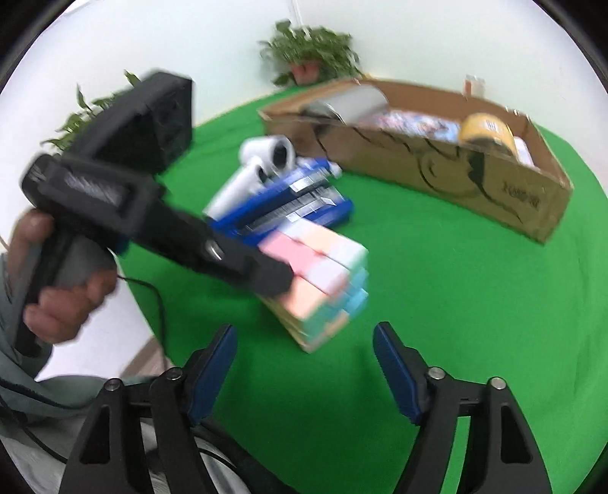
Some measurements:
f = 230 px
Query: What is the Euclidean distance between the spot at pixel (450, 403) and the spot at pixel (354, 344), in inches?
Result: 3.8 inches
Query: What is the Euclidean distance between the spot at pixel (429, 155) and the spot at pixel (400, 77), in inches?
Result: 41.6 inches
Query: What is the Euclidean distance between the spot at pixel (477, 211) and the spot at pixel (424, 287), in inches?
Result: 5.3 inches
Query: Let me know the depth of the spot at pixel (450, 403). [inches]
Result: 2.1 inches
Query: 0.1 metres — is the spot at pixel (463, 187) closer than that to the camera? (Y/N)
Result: N
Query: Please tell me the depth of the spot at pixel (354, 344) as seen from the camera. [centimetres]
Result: 14.9 centimetres
